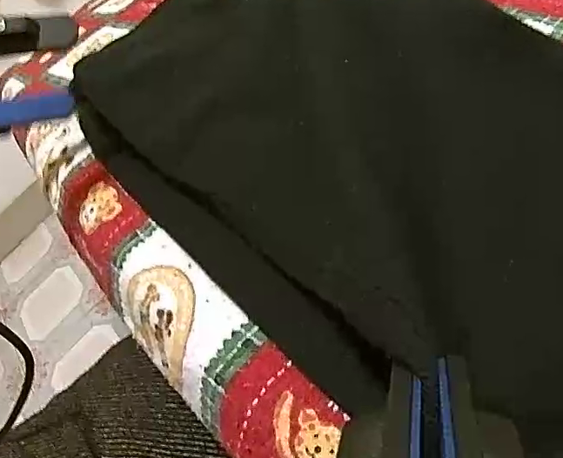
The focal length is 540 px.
In camera coordinates, the spot at [555, 183] has a depth of 13.6 centimeters.
In this image, the depth of the pants at [503, 197] is roughly 14.2 centimeters.
Depth comparison of the spot at [253, 79] and the spot at [325, 126]: the farther is the spot at [253, 79].
Looking through the camera, the spot at [133, 204] is about 24.9 centimeters away.
In camera coordinates, the spot at [411, 285] has a depth of 13.9 centimeters.
From where the picture was taken, the spot at [145, 171] is about 24.8 centimeters away.
The z-distance from the camera to the spot at [262, 207] is 18.5 centimeters.
